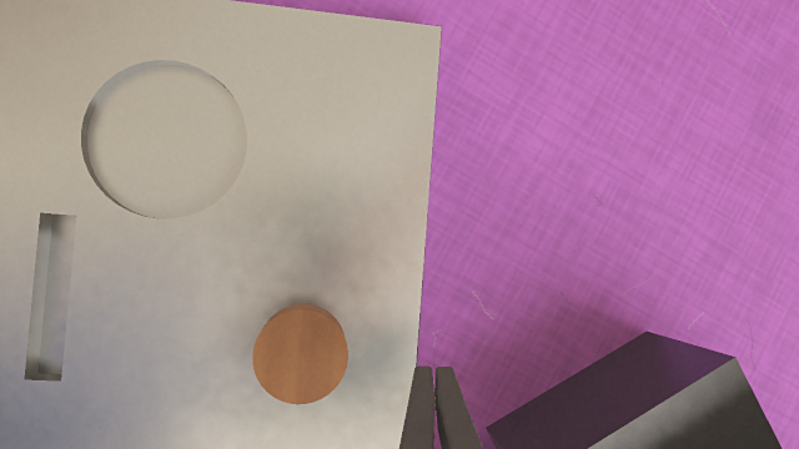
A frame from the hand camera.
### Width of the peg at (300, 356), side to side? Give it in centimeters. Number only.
2.8

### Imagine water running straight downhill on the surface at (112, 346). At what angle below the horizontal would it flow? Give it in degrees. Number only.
0

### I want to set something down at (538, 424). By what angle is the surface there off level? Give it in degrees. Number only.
90

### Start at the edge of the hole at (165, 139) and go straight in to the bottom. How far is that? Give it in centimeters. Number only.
0.5

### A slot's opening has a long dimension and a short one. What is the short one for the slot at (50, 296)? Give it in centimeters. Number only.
1.1

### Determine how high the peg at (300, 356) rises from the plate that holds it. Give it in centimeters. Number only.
1.6

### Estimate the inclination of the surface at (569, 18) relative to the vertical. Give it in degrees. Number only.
90

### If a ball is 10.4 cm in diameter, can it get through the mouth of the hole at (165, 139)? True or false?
false

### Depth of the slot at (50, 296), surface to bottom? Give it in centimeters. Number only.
0.9

